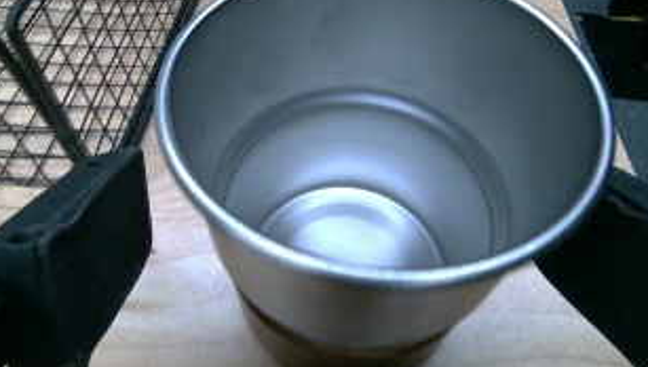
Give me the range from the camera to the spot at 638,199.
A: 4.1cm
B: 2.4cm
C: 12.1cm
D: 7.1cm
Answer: D
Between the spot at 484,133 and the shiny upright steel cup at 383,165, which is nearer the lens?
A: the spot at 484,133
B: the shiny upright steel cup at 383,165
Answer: A
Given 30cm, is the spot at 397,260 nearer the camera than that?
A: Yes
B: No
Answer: A
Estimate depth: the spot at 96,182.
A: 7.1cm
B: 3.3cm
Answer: A
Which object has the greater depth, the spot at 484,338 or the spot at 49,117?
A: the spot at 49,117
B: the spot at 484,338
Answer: B
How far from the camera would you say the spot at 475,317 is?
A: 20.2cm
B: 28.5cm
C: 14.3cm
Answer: C
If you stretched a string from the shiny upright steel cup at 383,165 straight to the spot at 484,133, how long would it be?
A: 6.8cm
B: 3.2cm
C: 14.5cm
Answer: B
